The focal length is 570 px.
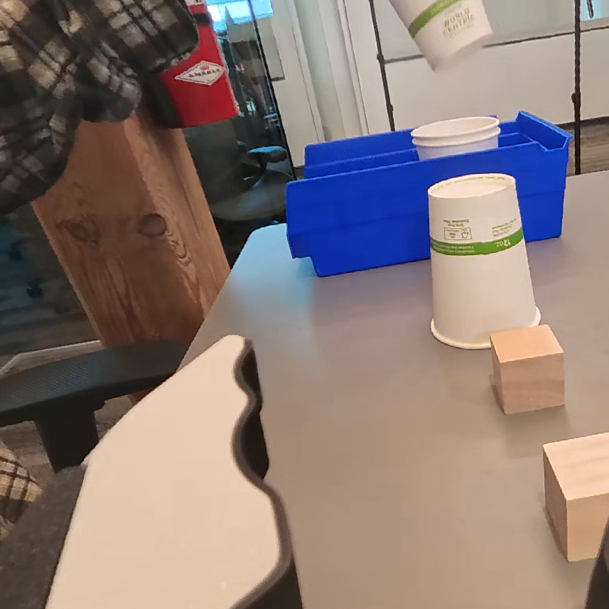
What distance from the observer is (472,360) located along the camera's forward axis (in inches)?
15.77

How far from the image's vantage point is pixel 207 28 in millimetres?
870

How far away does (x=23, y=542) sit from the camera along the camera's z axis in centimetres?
8.2

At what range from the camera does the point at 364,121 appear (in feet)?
16.46

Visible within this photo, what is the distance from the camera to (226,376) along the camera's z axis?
4.46 inches

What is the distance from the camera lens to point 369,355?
447mm

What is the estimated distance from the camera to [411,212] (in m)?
0.58

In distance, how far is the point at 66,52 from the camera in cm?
57.6
